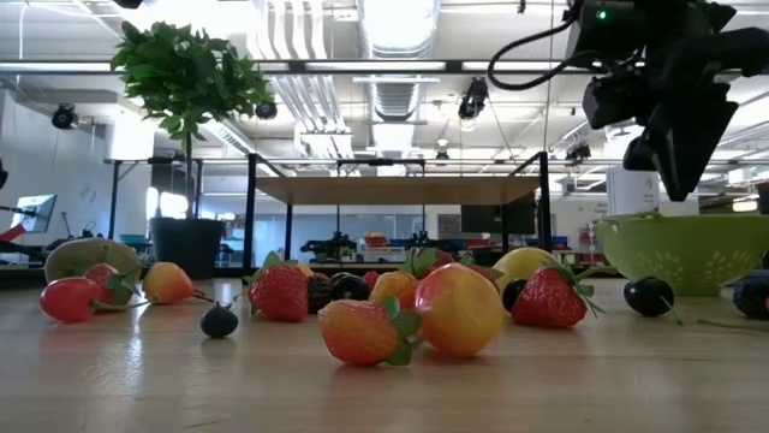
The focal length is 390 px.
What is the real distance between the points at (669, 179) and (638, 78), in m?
0.10
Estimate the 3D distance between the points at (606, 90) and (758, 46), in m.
0.11
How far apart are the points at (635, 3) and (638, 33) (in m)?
0.04
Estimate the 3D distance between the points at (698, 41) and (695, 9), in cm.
12.6
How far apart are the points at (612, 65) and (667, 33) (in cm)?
7.5
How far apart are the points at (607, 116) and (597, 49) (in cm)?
7.2
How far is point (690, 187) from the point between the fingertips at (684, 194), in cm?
1.3
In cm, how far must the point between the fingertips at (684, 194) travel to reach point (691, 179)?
1.6
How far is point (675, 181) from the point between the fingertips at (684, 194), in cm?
2.0
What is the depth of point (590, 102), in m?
0.40
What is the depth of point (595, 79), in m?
0.39
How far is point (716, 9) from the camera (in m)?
0.40
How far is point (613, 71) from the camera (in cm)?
37.3
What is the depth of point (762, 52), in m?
0.29
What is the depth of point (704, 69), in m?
0.32
